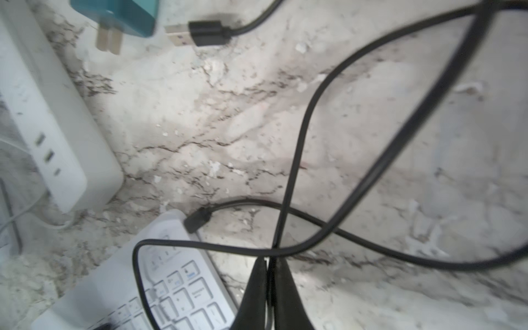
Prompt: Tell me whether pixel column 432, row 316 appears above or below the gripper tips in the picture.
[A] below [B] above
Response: A

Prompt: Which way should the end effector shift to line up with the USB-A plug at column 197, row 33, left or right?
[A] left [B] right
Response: A

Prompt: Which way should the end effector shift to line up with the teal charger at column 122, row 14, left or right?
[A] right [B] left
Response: B

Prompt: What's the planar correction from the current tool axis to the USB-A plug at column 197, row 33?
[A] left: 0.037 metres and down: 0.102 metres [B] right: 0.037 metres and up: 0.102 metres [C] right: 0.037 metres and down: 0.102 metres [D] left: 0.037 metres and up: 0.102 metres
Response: D

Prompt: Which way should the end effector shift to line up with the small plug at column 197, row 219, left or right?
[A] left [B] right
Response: A

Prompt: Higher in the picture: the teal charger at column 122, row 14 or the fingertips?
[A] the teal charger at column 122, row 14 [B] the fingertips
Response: A

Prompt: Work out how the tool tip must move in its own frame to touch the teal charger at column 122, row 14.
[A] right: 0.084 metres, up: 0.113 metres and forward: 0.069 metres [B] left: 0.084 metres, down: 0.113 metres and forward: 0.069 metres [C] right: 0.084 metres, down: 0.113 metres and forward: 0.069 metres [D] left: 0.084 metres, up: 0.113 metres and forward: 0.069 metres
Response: D

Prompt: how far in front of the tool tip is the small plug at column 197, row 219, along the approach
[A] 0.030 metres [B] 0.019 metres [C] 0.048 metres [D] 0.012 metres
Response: A

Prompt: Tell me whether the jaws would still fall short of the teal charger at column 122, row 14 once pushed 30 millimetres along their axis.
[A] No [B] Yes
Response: B

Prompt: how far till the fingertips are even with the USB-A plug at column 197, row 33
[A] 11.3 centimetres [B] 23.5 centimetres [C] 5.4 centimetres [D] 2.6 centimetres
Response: C

